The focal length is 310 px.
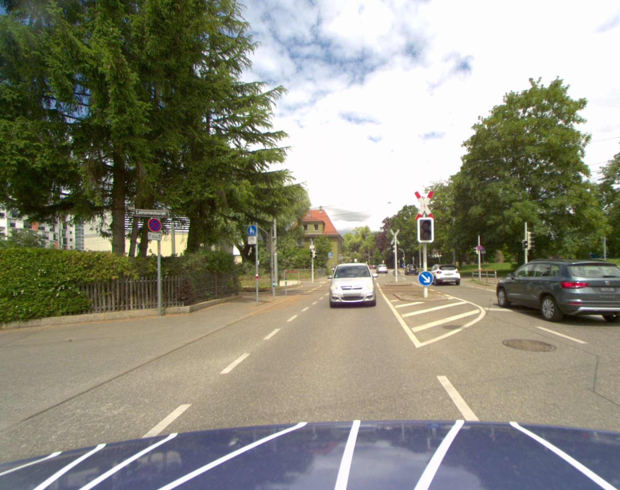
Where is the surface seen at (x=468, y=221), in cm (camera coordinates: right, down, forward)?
(1759, -263, 3160)

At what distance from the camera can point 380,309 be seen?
33.5 ft

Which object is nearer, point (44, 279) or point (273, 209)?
point (44, 279)

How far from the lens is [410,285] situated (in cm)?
2129

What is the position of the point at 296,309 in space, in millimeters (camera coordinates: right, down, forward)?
(-441, 2514, 11948)

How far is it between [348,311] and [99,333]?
22.8 feet

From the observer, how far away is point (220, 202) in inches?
469

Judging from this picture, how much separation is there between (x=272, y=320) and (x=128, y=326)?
3923 mm

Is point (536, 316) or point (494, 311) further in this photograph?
point (494, 311)

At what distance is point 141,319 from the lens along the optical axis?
9940 millimetres

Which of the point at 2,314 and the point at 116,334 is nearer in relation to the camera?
the point at 116,334

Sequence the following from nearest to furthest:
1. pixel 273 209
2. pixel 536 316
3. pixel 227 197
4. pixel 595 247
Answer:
1. pixel 536 316
2. pixel 227 197
3. pixel 273 209
4. pixel 595 247

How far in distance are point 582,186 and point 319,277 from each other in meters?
25.8

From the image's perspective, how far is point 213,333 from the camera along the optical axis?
318 inches

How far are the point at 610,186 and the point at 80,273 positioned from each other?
75.4m

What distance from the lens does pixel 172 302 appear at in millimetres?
10266

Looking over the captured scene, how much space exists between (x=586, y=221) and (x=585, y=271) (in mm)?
24482

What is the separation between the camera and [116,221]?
39.1 ft

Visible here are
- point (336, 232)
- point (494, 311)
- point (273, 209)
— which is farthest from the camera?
point (336, 232)

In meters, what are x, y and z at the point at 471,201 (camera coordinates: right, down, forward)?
(17.00, -4.55, 30.06)

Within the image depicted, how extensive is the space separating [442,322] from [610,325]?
4.19 m

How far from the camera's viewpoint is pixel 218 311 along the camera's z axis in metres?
11.4

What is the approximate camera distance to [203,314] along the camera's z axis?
421 inches
